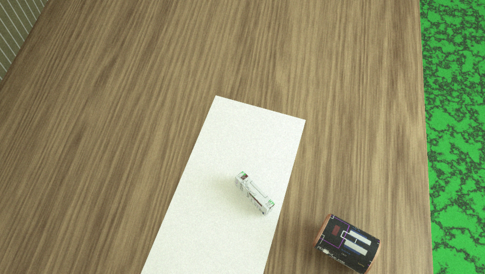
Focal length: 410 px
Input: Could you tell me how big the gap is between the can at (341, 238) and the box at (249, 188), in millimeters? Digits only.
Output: 101
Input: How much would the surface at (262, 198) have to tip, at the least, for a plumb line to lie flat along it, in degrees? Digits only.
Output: 89
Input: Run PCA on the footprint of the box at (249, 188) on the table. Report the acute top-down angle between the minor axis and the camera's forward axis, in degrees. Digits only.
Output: 48
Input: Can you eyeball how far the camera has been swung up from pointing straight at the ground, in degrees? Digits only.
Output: 29
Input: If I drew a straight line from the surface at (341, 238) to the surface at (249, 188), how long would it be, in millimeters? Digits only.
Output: 203
